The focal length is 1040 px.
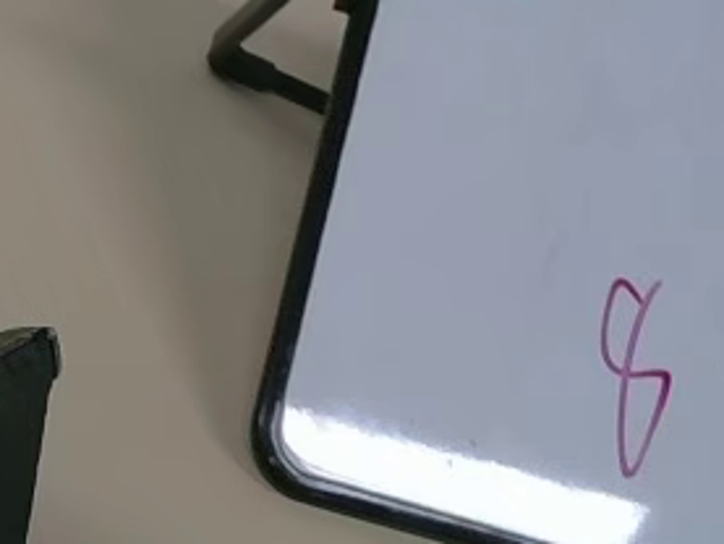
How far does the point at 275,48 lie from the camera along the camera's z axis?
0.332m

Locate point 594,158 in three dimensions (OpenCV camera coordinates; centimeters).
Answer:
(5.9, -2.9, 26.5)

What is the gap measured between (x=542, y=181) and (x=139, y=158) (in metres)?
0.113

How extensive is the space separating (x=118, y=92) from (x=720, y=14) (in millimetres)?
176

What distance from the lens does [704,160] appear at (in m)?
0.281

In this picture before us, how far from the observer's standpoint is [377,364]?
8.90 inches

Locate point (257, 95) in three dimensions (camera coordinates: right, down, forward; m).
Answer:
(-0.035, -0.058, 0.336)

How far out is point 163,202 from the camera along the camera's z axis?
0.932 feet

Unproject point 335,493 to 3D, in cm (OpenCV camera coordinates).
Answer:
(-0.6, 4.6, 21.5)

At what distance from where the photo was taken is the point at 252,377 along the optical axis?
258mm

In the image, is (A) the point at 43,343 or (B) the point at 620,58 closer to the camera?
(A) the point at 43,343

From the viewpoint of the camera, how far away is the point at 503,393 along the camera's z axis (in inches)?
9.37

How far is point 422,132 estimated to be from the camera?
24.5 centimetres

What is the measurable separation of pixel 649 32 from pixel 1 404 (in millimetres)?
237

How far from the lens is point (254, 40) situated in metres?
0.328

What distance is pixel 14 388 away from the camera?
0.090 metres

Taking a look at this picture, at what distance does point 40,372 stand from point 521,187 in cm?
17.2

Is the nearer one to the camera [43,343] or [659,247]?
[43,343]

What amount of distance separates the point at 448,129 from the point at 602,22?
0.199 ft
